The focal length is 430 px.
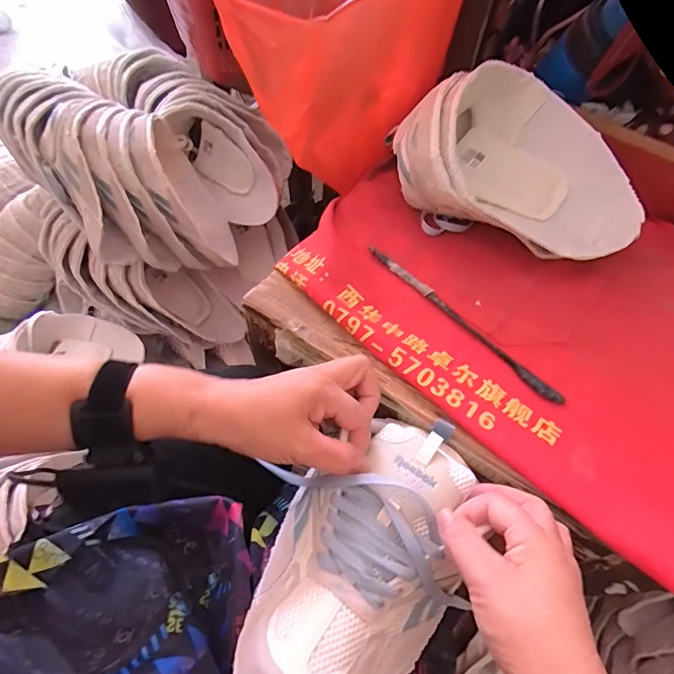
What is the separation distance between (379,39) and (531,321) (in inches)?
13.04

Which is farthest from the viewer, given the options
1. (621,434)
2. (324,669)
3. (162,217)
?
(162,217)

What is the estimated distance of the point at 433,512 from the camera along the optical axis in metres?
0.31

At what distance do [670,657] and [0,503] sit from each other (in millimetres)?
851

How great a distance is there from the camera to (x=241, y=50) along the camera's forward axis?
490 mm

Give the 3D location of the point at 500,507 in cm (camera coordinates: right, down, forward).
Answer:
(10.8, 11.3, 28.8)

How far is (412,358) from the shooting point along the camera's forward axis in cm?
38.5

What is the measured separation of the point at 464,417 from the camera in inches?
14.20

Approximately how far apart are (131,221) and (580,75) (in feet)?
1.86

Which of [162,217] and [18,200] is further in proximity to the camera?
[18,200]

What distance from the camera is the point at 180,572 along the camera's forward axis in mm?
360

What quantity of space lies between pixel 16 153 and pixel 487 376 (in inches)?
27.50

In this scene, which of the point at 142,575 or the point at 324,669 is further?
the point at 142,575

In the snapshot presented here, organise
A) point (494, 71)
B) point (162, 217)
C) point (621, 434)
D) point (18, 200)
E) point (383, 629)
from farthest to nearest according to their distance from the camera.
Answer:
point (18, 200)
point (162, 217)
point (494, 71)
point (621, 434)
point (383, 629)

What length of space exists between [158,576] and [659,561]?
358mm

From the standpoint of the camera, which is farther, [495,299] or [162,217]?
[162,217]

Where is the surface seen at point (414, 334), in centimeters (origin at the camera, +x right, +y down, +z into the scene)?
(7.3, -0.2, 41.3)

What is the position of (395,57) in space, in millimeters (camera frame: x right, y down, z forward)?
(63, -306, 475)

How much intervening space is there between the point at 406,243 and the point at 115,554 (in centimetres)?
39.2

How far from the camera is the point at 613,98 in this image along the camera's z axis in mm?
502

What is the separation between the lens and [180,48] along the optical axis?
1.18m

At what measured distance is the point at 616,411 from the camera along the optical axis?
372 mm

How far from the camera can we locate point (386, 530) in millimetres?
308
